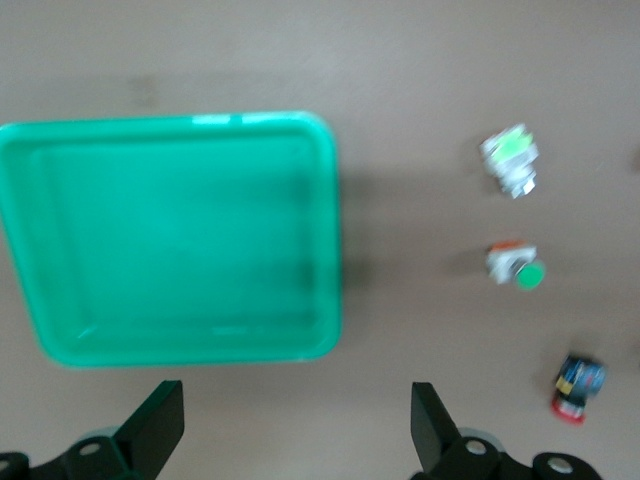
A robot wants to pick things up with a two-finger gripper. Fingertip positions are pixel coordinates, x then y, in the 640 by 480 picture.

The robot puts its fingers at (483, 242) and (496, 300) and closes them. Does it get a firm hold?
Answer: No

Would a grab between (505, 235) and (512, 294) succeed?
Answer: Yes

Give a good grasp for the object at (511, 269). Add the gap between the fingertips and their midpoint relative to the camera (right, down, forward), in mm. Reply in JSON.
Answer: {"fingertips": [[506, 234], [521, 291]], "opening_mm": 73, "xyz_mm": [206, 21, 416]}

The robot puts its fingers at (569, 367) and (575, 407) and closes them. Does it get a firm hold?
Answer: No

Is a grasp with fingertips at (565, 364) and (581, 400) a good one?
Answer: No

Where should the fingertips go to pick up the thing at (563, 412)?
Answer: [[547, 375], [606, 379]]

